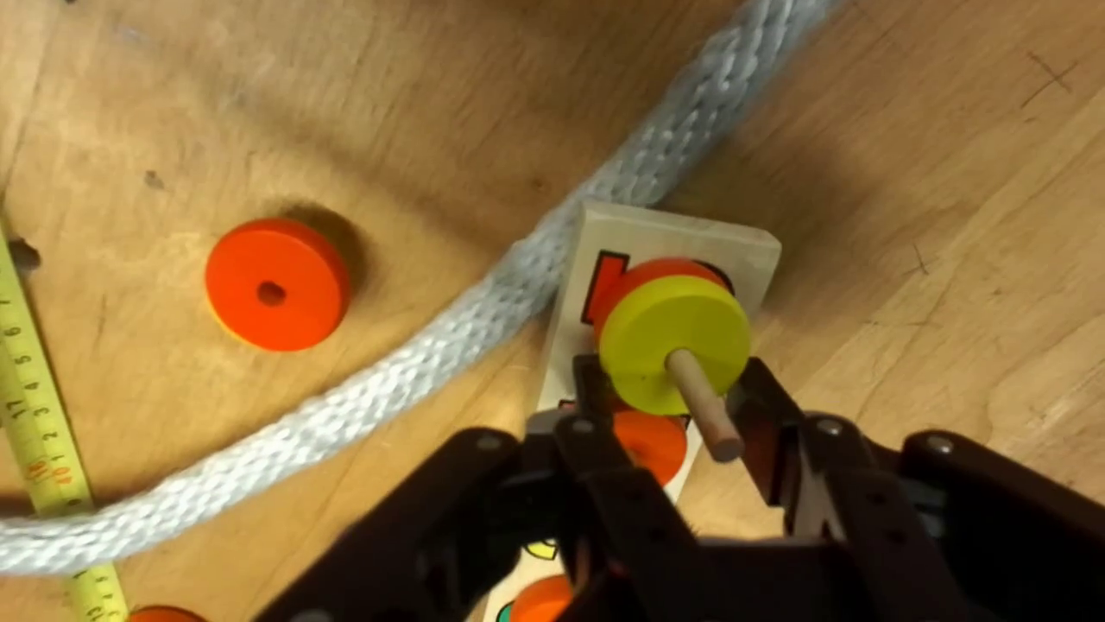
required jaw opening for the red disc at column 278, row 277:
36 millimetres.
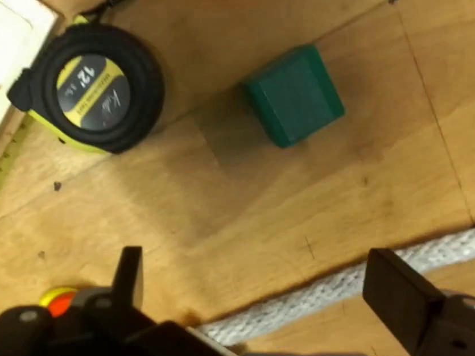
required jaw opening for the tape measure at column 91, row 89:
65 millimetres.
